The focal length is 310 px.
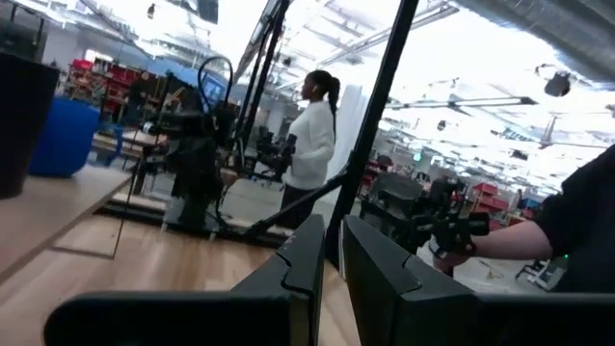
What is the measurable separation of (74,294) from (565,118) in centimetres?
547.9

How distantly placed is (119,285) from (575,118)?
544.9 centimetres

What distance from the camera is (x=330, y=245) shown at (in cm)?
87.1

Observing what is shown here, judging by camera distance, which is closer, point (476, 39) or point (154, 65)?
point (476, 39)

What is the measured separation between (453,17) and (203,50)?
3.129 meters

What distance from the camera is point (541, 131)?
442.6 centimetres

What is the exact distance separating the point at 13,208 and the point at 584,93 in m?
4.931

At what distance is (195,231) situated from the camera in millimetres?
744

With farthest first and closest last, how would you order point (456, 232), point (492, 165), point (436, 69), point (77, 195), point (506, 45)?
point (492, 165), point (436, 69), point (506, 45), point (456, 232), point (77, 195)

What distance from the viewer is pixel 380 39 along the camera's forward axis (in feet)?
14.301

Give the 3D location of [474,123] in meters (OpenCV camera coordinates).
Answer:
(2.458, -0.722, 4.550)

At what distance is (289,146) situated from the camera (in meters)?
2.166

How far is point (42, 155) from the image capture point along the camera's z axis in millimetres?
369

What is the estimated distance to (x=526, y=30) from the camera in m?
2.684

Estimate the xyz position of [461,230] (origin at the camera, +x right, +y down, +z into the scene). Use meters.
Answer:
(0.370, 0.139, 0.744)

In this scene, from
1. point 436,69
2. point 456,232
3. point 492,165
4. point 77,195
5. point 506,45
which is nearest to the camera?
point 77,195

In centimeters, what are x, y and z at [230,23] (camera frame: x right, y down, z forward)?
(-102.7, -200.3, 419.1)

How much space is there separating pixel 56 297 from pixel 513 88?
4.897 meters

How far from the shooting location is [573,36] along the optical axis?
2.625 meters

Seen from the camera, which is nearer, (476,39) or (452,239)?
(452,239)

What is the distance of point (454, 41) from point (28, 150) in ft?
13.332

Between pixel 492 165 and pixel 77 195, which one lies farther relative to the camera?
pixel 492 165

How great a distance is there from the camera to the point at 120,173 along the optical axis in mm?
501
